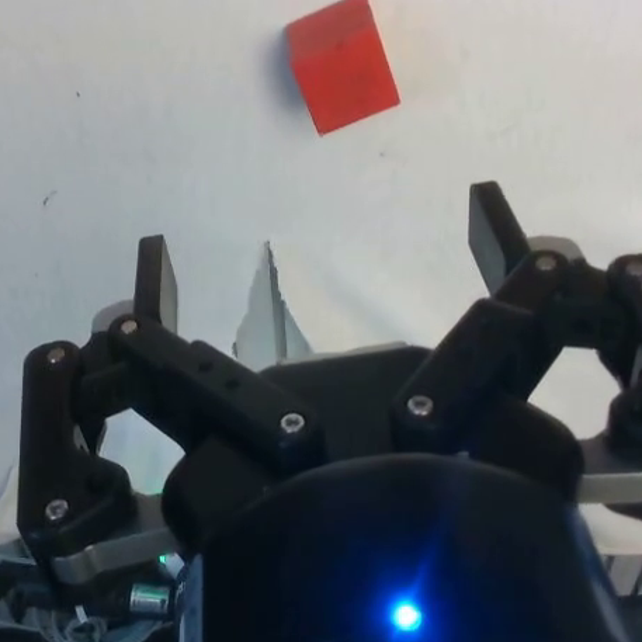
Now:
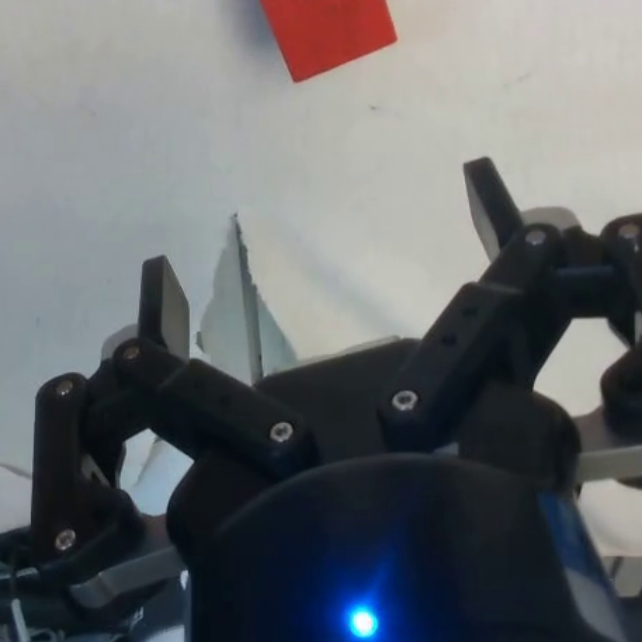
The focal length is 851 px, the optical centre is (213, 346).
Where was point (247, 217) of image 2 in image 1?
[278, 244]
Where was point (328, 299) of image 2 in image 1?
[345, 314]
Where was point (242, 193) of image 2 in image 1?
[274, 223]
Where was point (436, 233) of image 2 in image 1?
[437, 258]
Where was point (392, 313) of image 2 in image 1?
[401, 327]
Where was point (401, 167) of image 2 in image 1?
[406, 203]
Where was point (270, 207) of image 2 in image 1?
[297, 235]
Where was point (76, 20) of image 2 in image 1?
[145, 85]
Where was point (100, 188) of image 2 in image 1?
[157, 220]
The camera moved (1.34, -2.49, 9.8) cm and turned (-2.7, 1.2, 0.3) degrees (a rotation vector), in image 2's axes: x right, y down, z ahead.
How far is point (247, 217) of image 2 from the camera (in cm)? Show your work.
Match in image 1: (278, 244)
Lens distortion: small
With the camera's turn undone = (278, 244) rotated by (2.7, -1.2, -0.3) degrees = (260, 203)
Disparity in y = 203 - 217 = -14 px
Pixels from centre = 203 - 346 = -143 px
Depth = (focal length · move down - pixels from centre · move ahead) / disparity = (851 · (-2.49) - (-143) · 9.8) / (-14) = (-2118.99 - (-1401.4)) / (-14) = -717.59 / (-14) = 51.3 cm
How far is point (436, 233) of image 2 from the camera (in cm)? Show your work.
Match in image 1: (437, 258)
Lens distortion: small
With the camera's turn undone = (437, 258) rotated by (2.7, -1.2, -0.3) degrees = (419, 217)
Disparity in x = 419 - 436 = -17 px
Pixels from centre = 419 - 213 = 206 px
Depth = (focal length · move right - pixels from centre · move ahead) / disparity = (851 · 1.34 - 206 · 9.8) / (-17) = (1140.34 - 2018.8) / (-17) = -878.46 / (-17) = 51.7 cm
